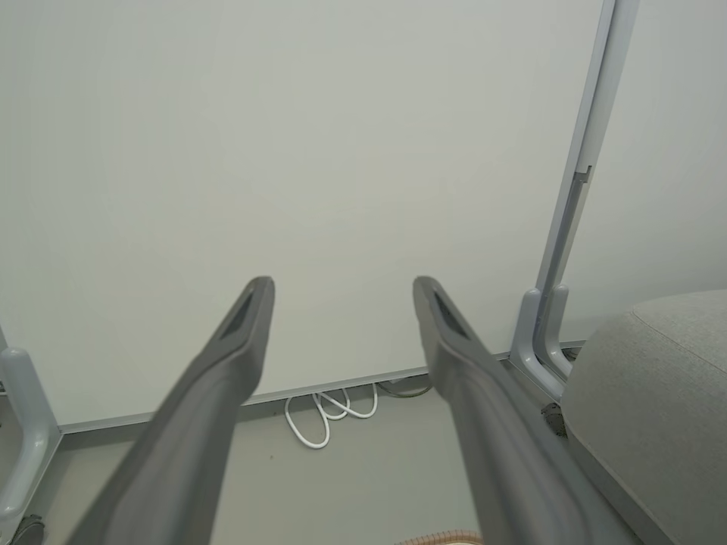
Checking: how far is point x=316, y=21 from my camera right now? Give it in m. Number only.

0.483

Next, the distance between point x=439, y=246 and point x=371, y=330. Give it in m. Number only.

0.206

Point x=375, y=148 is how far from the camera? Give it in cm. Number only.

57.8

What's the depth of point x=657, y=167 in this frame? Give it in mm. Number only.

766

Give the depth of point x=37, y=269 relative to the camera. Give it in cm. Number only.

50.5

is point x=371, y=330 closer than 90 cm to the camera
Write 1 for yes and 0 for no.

1

